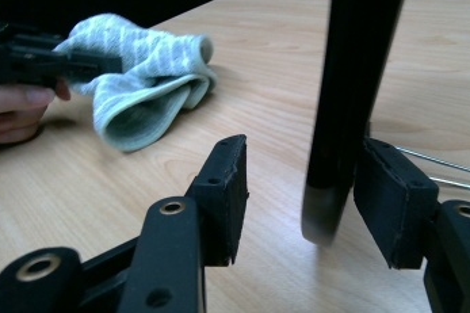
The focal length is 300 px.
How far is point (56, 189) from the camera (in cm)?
23.4
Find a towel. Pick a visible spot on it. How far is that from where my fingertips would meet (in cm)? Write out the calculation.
Where the fingertips would meet: pixel (300, 167), depth ~ 11.2 cm
Towel: pixel (164, 80), depth ~ 28.3 cm
Ahead = object depth - fingertip depth = 28.3 - 11.2 = 17.1 cm
Right of the fingertips ~ -11.7 cm
Down from the fingertips ~ -7.4 cm
Total distance = sqrt(ahead**2 + right**2 + down**2) = sqrt(17.1**2 + (-11.7)**2 + (-7.4)**2) = 22.0 cm
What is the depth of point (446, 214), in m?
0.07
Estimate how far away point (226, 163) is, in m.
0.09
